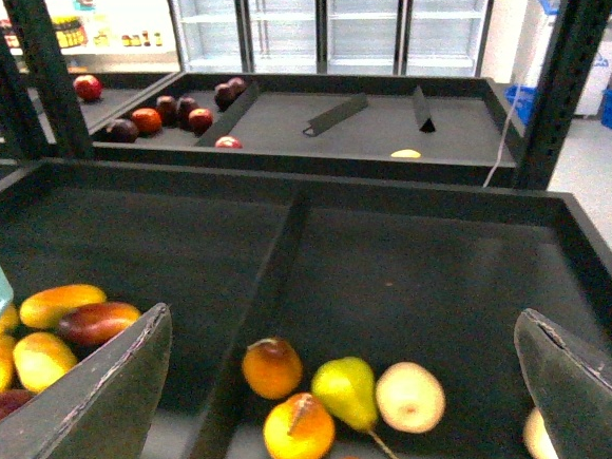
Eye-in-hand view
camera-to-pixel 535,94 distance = 79.1 cm
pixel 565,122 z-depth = 78.2 cm
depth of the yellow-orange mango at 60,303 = 63.9 cm
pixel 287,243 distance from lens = 77.6 cm
